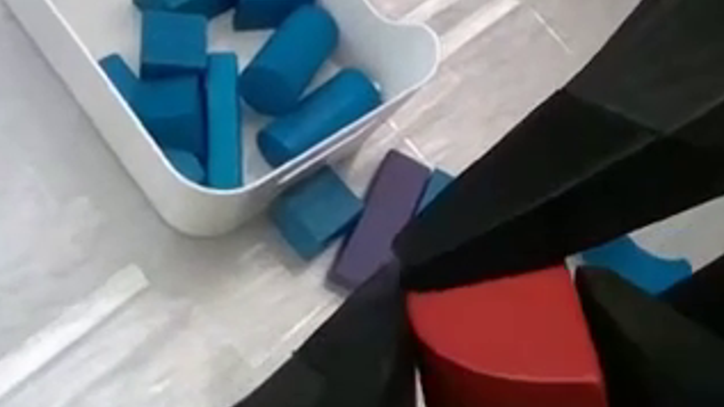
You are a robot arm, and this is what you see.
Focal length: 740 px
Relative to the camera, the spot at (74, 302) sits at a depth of 332 millimeters.
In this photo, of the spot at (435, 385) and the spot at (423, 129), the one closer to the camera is the spot at (435, 385).
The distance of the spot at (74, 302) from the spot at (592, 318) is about 289 millimeters.
